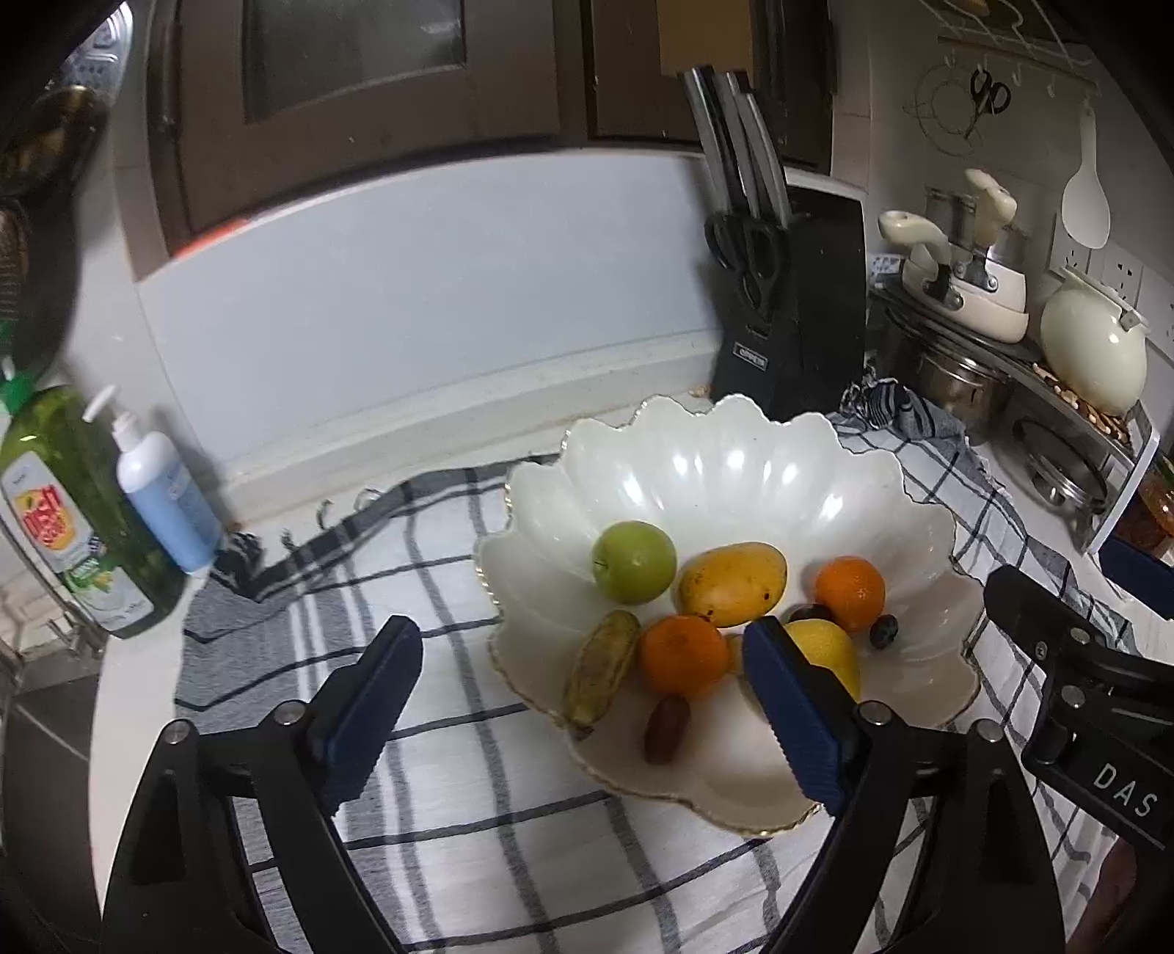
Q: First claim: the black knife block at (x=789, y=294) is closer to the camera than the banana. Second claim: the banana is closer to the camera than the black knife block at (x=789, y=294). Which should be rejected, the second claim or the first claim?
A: the first claim
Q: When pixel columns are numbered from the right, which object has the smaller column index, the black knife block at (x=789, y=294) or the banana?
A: the black knife block
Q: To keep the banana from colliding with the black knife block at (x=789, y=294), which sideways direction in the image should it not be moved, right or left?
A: right
